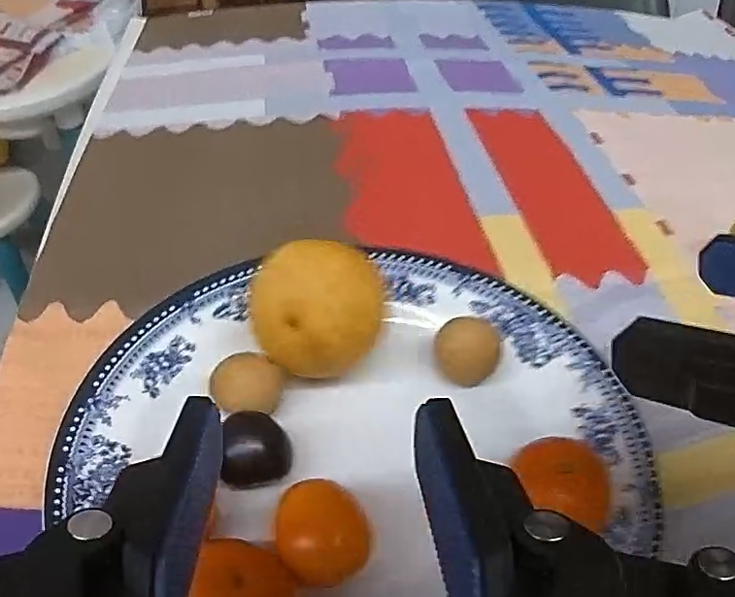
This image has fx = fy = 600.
In this picture, how far from the camera is point (188, 344) in centimetres? Round it. Tell me briefly. -> Roughly 23 centimeters.
Work out how far point (667, 257) is from the camera's viewpoint. In centimetres, please. Round it. Tell me briefly. -> 30 centimeters from the camera.
how far the patchwork cloth located at (422, 177) from the large yellow fruit located at (317, 308)
In centimetres, please. Round it. Tell me briefly. -> 17 centimeters or so.
Depth to point (241, 5), please. In centimetres, please. Round it. Tell me briefly. -> Maybe 117 centimeters.
Which is nearer to us in this shot, the dark round fruit located at (254, 448) or the patchwork cloth located at (422, 177)? Answer in a sentence. -> The dark round fruit is nearer.
